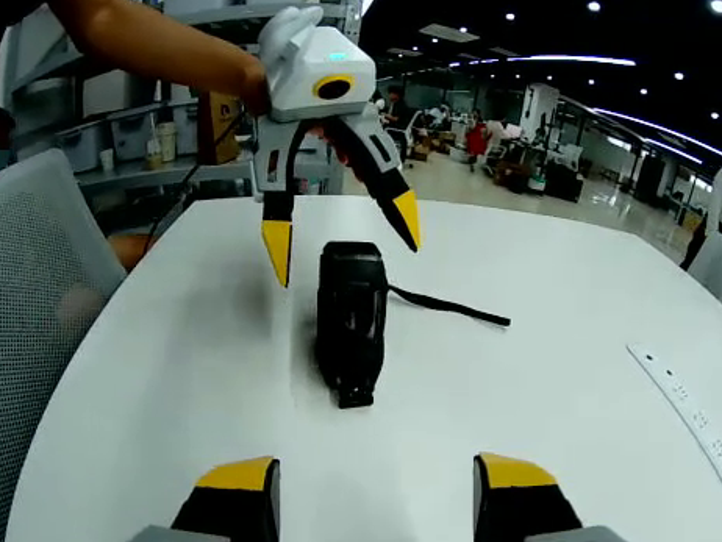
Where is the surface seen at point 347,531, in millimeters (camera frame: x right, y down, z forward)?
(-9, 134, 133)

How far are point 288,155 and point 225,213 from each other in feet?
1.043

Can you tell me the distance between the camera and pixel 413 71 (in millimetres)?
5473

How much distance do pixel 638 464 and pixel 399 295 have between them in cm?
27.8

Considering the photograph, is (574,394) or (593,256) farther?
(593,256)

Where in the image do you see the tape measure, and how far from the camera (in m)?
(347, 295), 0.201 m

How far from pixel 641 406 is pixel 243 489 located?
329 millimetres

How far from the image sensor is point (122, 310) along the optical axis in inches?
10.78

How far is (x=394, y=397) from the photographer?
0.718 feet

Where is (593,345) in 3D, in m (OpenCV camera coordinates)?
(0.246, 0.075, 0.282)

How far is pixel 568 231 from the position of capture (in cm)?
61.6

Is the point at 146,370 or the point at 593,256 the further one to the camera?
the point at 593,256

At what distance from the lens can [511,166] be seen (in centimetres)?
415.3

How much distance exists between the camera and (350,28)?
79.7 centimetres

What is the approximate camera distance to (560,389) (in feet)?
0.750

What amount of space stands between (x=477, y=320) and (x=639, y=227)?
196.95 inches

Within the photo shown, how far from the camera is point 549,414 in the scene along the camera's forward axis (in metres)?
0.206

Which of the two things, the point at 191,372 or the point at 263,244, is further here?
the point at 263,244
